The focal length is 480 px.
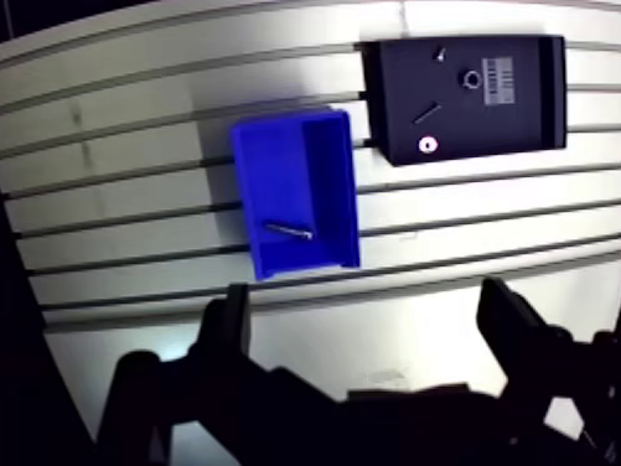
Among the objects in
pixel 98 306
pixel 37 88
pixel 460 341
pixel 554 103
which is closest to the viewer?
pixel 37 88

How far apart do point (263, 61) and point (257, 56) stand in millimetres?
11

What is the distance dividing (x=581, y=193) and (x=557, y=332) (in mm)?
486

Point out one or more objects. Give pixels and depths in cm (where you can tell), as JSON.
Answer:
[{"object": "black tray", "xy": [467, 130], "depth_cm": 47.9}, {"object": "blue bin", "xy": [311, 167], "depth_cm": 48.5}, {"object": "table", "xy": [132, 162], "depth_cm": 46.7}, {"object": "bolt", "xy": [288, 229], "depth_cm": 50.4}, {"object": "ring", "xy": [471, 79]}, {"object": "washer", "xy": [428, 145], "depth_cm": 48.1}]

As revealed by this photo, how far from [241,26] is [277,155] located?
135 mm

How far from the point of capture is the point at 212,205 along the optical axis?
1.647 feet

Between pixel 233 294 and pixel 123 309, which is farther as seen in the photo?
pixel 123 309

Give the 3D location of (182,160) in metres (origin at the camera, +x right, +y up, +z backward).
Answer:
(-0.130, 0.075, -0.472)

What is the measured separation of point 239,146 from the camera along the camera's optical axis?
1.317 feet

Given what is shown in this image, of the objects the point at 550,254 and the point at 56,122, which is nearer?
the point at 56,122

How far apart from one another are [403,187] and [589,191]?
0.830ft

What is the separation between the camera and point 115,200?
0.481 meters

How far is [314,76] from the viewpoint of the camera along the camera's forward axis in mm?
452

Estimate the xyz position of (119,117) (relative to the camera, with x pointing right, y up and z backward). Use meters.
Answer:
(-0.193, 0.119, -0.448)

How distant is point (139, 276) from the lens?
51.8cm

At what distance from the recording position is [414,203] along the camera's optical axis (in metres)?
0.513

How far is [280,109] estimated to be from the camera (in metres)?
0.463

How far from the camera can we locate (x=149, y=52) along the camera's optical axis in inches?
16.79
